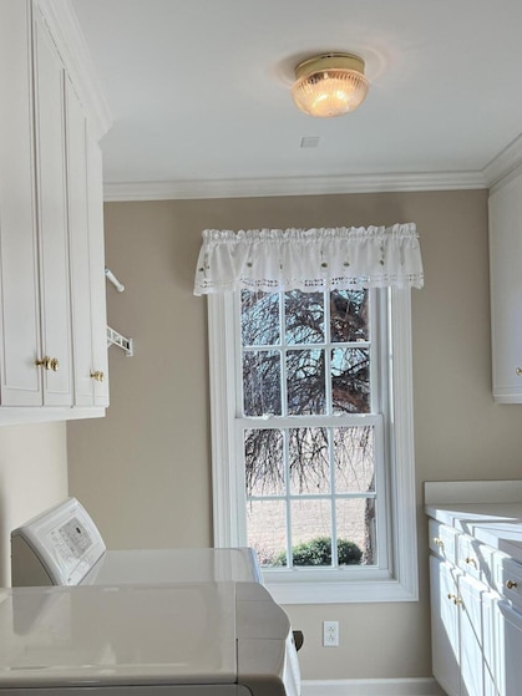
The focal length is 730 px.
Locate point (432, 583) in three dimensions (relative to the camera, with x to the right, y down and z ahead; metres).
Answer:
(0.77, 1.05, 3.25)

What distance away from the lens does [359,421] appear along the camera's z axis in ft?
11.1

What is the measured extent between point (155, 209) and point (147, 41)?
1303mm

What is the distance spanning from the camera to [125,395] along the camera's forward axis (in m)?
3.27

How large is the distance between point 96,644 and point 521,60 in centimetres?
207

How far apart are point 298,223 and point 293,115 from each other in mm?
787

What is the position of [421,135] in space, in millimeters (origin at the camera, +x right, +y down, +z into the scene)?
(611, -810, 2941)

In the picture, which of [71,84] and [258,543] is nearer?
[71,84]

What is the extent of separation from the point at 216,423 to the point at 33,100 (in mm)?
2011

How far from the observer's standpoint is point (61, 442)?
315 centimetres

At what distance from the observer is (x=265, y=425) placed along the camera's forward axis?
3357mm

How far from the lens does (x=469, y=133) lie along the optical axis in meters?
2.95

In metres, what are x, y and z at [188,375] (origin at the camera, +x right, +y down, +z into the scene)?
(-0.33, 0.13, 3.30)

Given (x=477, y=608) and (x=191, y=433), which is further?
(x=191, y=433)

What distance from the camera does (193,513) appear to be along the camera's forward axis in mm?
3254

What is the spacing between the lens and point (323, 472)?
3382 millimetres

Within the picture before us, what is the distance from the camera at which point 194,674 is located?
0.96 m

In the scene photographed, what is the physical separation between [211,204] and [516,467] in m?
1.82

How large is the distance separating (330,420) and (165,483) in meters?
0.81

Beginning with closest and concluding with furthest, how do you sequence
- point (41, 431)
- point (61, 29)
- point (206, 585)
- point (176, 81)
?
point (206, 585), point (61, 29), point (176, 81), point (41, 431)

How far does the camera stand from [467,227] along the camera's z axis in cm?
344

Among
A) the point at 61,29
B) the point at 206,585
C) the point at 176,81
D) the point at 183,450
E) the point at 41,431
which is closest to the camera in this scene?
the point at 206,585

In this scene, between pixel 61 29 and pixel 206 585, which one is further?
pixel 61 29
